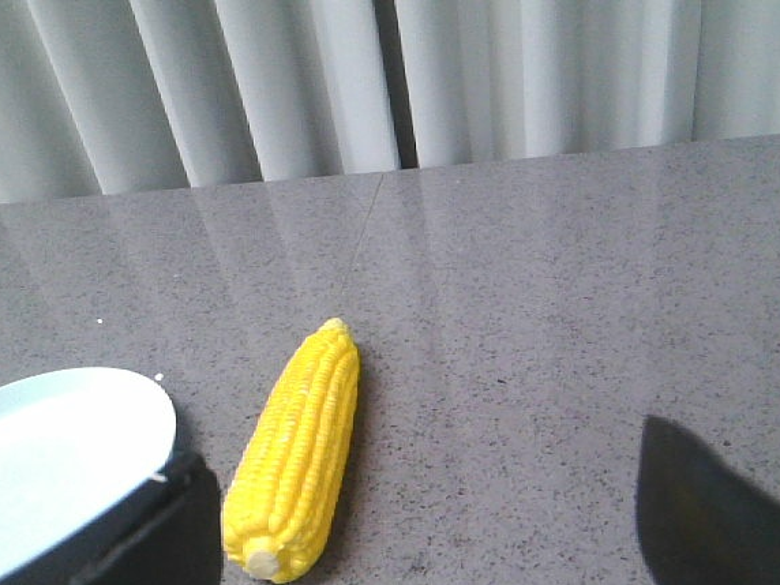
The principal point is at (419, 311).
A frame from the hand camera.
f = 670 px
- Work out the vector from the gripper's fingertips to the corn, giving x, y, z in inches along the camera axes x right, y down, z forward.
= (-2.5, 2.0, 6.8)
